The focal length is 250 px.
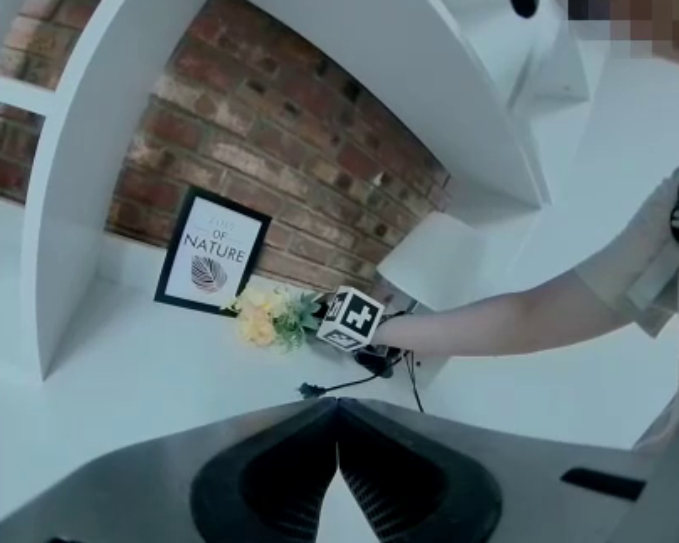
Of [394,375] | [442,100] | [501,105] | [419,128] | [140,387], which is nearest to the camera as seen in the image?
[140,387]

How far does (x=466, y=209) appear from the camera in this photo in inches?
24.88

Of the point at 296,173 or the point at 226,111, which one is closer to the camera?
the point at 226,111

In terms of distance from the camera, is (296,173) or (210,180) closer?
(210,180)

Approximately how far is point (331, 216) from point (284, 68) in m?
0.324

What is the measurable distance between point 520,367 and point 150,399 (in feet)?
2.172

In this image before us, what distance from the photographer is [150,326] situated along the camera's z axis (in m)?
0.309

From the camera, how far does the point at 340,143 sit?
0.513 meters

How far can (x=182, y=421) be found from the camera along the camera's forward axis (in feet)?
0.723

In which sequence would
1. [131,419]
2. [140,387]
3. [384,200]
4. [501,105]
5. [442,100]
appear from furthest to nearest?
[384,200] → [442,100] → [501,105] → [140,387] → [131,419]

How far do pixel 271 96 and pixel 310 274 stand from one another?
40.3 cm

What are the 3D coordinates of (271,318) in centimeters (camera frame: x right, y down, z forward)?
(-11.3, 7.8, 40.6)

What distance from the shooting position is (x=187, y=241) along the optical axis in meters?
0.376

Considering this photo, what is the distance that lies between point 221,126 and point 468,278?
553 millimetres

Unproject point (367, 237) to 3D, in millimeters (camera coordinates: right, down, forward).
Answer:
(74, -90, 669)

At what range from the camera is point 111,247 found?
1.045 ft

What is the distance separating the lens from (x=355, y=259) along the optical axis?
2.242 feet

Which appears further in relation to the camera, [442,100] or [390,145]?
[390,145]

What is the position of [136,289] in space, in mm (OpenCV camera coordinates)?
(-342, 29, 357)

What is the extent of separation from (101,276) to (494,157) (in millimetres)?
722

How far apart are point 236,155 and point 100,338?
1.219ft

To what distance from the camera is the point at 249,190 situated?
469mm

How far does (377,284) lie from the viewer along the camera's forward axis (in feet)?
2.525
